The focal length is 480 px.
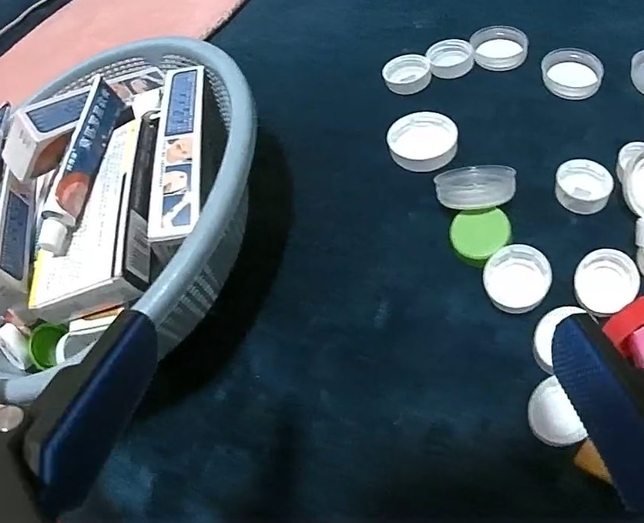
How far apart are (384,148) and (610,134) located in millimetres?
140

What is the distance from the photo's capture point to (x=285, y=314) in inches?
9.59

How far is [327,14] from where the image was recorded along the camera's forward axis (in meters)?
0.386

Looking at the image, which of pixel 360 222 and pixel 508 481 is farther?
pixel 360 222

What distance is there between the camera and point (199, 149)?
233 mm

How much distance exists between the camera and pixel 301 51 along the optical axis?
36.6 cm

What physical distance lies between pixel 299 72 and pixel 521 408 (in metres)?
0.289

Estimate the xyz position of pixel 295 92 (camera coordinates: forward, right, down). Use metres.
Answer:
(0.336, -0.021, -0.125)

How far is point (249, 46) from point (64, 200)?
26.1 centimetres

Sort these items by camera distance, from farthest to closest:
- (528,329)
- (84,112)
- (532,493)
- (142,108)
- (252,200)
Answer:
1. (252,200)
2. (142,108)
3. (84,112)
4. (528,329)
5. (532,493)

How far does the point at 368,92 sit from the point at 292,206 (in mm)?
103

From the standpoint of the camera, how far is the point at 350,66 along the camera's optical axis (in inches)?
13.18

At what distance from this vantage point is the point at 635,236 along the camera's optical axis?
199mm

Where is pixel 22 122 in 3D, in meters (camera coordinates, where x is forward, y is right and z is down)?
(0.205, -0.158, -0.066)

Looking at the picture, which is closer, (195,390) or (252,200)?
(195,390)

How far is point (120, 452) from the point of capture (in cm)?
23.2

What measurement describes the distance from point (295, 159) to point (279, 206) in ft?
0.123

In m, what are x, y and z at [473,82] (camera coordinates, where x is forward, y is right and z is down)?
(0.287, 0.101, -0.118)

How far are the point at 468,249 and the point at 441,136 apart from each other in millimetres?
77

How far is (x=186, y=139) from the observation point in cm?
23.5

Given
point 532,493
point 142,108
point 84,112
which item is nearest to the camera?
point 532,493

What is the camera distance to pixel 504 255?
206 mm
